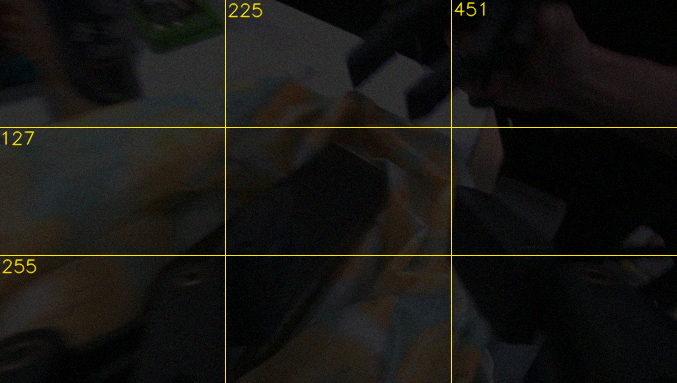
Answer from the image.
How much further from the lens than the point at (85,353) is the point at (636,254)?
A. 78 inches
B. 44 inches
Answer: B. 44 inches
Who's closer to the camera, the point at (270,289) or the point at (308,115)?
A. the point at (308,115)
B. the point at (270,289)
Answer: B. the point at (270,289)
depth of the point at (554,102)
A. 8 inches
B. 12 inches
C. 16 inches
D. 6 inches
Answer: B. 12 inches
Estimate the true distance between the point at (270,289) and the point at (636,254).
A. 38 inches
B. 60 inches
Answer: B. 60 inches
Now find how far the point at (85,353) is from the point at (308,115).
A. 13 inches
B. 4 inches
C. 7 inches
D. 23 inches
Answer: C. 7 inches
